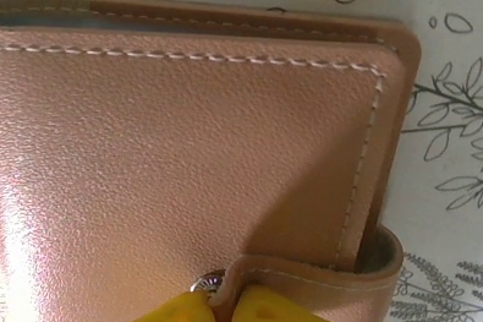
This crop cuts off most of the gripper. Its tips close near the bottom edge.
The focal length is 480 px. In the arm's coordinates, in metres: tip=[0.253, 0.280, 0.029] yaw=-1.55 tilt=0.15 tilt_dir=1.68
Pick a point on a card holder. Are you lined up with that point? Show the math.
Card holder: at (176, 135)
Where the gripper would land: (232, 250)
Error right in the picture: about -0.006 m
Error up in the picture: about 0.038 m
Picture right, in the arm's axes = (cos(yaw), sin(yaw)) = (cos(-1.55), sin(-1.55)) = (0.021, -1.000)
Picture up, in the arm's axes = (-sin(yaw), cos(yaw)) = (1.000, 0.021)
Move = error right * picture right + error up * picture up = -0.006 * (0.021, -1.000) + 0.038 * (1.000, 0.021) = (0.038, 0.007) m
Goal = tip + move = (0.253, 0.280) + (0.038, 0.007) = (0.291, 0.287) m
Length of the move = sqrt(0.038^2 + 0.007^2) = 0.039 m
Lined up (within 0.02 m)? 0.039 >= 0.02, so no
